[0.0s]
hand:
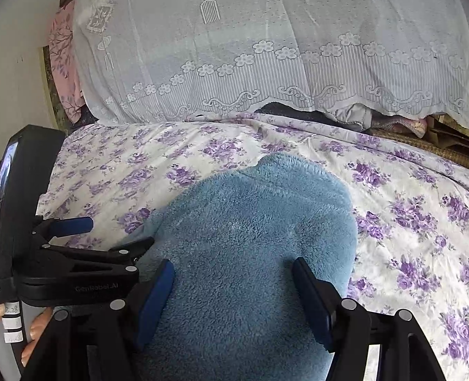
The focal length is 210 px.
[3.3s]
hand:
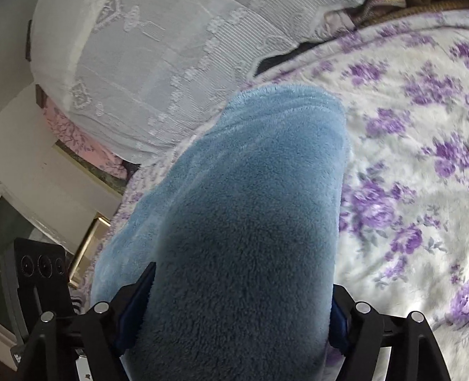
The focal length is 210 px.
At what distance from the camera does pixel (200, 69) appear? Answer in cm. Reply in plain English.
Along the camera's viewing axis, pixel (200, 69) is 53.1 centimetres out.

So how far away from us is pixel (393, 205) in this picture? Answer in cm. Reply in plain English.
The z-distance from the camera to pixel (393, 205) is 11.4 centimetres.

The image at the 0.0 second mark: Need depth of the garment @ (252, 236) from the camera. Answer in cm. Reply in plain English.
From where the picture was taken, the garment @ (252, 236) is about 11.8 centimetres away.

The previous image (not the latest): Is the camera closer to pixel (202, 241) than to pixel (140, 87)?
Yep.

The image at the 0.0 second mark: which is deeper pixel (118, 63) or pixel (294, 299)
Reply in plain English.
In terms of distance to the camera, between pixel (118, 63) and pixel (294, 299) the larger belongs to pixel (118, 63).

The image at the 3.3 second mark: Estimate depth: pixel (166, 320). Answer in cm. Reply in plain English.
The range from the camera to pixel (166, 320) is 6.5 centimetres.

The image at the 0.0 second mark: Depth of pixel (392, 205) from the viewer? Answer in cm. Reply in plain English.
Along the camera's viewing axis, pixel (392, 205) is 21.6 centimetres out.

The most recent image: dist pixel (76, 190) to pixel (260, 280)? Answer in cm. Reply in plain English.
The real-world distance between pixel (76, 190) and pixel (260, 280) is approximately 178.4 centimetres.

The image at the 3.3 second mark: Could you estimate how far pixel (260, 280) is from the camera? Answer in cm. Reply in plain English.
The camera is separated from pixel (260, 280) by 6.7 centimetres.

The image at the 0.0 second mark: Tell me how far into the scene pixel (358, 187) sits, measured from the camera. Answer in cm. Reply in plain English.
Pixel (358, 187) sits 25.0 centimetres from the camera.

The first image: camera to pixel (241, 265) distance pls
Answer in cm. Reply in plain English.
Looking through the camera, pixel (241, 265) is about 10.4 centimetres away.

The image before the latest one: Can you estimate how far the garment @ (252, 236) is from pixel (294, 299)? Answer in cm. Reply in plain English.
The direct distance between pixel (294, 299) and the garment @ (252, 236) works out to 4.3 centimetres.

